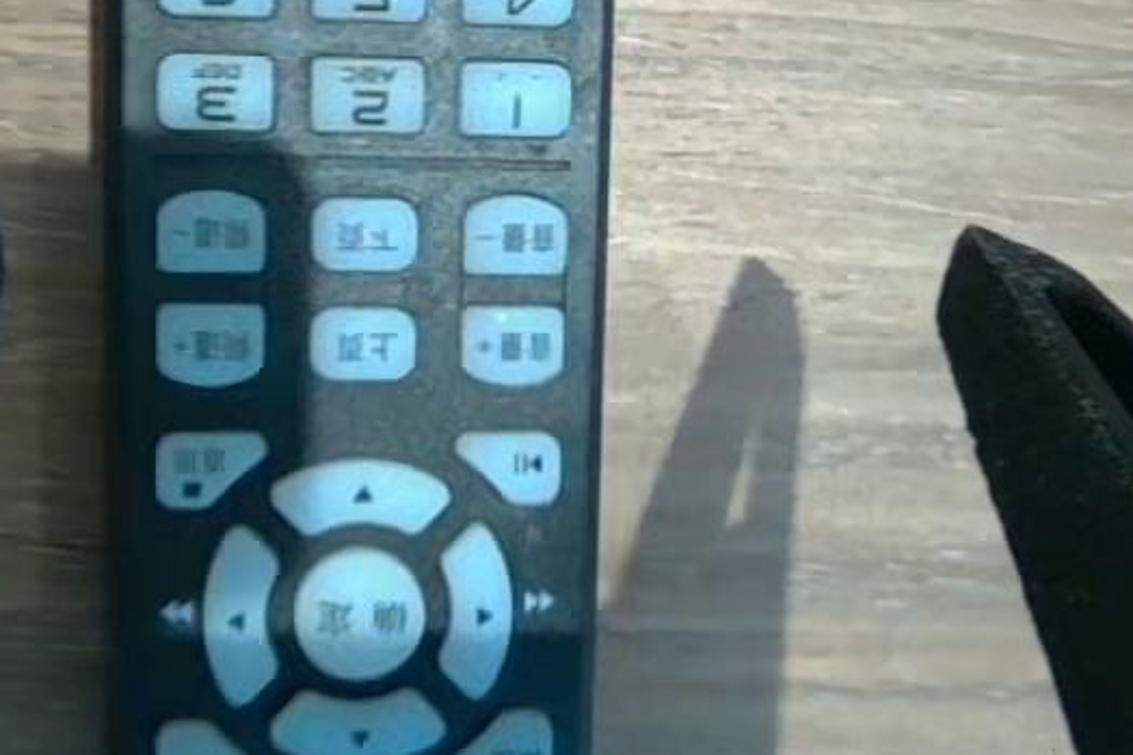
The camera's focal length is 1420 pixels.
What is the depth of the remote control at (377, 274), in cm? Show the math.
True size ≈ 4.8 cm
Opposite edges: (104, 270), (603, 278)
Size in pixels = √((603 − 104)² + (278 − 270)²) = 499 px
Distance from the camera = focal length × true size ÷ size in pixels = 1420 × 4.8 ÷ 499 = 13.7 cm
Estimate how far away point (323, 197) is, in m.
0.134
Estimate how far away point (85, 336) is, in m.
0.153
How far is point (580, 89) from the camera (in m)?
0.137
